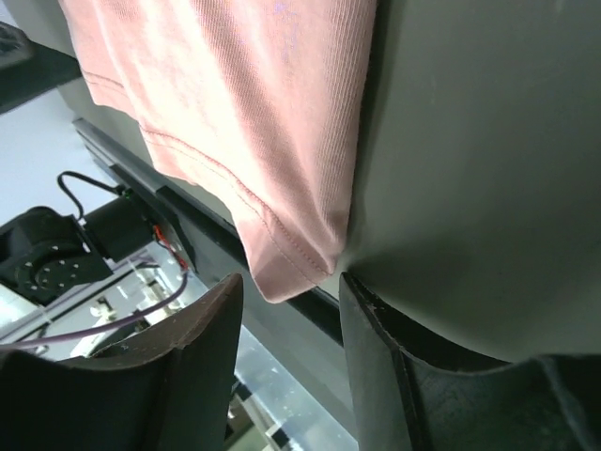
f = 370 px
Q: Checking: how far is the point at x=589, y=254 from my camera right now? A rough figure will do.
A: about 67 mm
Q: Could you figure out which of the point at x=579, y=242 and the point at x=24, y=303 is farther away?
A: the point at x=24, y=303
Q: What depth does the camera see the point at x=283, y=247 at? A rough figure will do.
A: about 140 mm
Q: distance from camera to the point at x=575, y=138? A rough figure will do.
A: about 58 mm
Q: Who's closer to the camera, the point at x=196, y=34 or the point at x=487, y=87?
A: the point at x=487, y=87
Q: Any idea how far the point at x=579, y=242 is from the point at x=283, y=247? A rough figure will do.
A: about 94 mm
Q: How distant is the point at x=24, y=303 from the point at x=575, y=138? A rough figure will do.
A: about 433 mm
